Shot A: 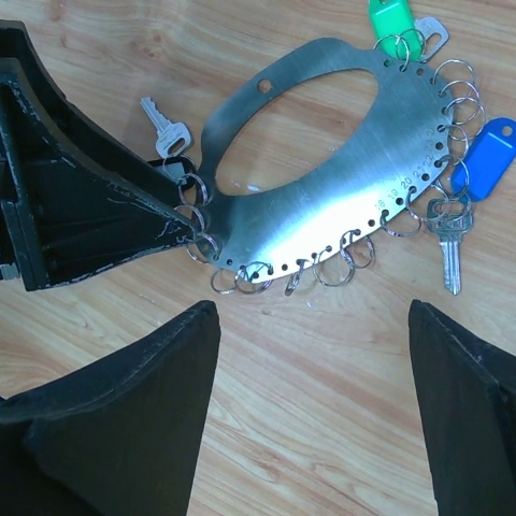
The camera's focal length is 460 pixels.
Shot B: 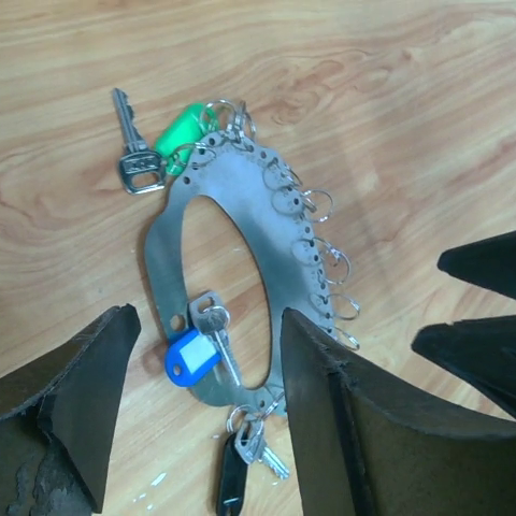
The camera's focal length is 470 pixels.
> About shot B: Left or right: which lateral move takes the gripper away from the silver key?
right
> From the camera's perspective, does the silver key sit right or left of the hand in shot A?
right
